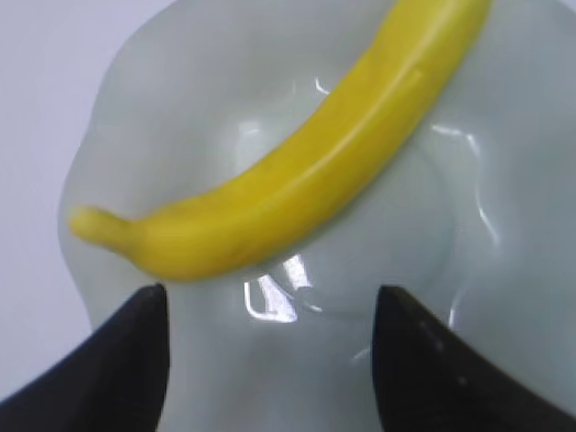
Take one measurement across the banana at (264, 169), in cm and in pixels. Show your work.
Real span ≈ 16.4 cm
Edges: (133, 262), (487, 13)
Span in the image = √((487 − 133)² + (262 − 13)²) = 433 px
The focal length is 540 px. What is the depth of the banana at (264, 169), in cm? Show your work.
Distance from the camera = focal length × real span ÷ span in the image = 540 × 16.4 ÷ 433 = 20.5 cm
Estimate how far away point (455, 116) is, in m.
0.24
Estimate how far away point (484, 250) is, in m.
0.23
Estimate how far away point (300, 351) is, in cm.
23.3
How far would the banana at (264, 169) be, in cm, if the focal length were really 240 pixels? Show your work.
Distance from the camera = focal length × real span ÷ span in the image = 240 × 16.4 ÷ 433 = 9.1 cm
